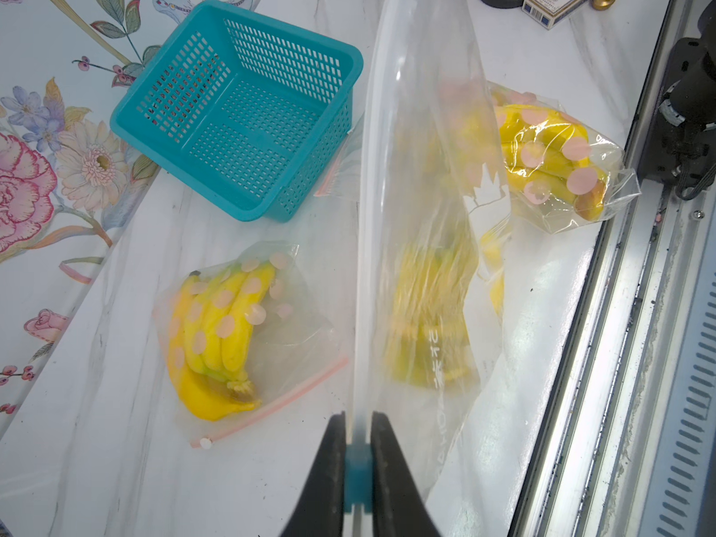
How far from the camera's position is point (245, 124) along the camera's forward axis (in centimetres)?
53.7

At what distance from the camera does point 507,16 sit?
0.473 meters

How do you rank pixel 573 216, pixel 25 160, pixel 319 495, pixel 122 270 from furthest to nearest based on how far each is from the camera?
pixel 122 270, pixel 25 160, pixel 573 216, pixel 319 495

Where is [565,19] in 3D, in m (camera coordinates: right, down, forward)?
(0.316, -0.356, 0.448)

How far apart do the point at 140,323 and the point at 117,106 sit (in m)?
0.324

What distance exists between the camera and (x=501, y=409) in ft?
1.129

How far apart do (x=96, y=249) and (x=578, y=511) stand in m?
0.770

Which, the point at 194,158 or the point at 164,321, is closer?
the point at 164,321

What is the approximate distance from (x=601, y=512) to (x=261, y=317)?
400mm

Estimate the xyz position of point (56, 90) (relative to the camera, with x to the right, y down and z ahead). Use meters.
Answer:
(-0.435, -0.240, 0.429)

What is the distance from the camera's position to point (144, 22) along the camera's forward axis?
49.4 cm

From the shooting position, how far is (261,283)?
0.379 m

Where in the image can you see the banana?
[427, 316]

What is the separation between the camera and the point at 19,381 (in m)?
0.505

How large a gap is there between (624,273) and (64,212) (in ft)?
2.609

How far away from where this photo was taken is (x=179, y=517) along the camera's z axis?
1.292 feet

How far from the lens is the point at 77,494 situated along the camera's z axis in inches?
17.11

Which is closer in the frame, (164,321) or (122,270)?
(164,321)
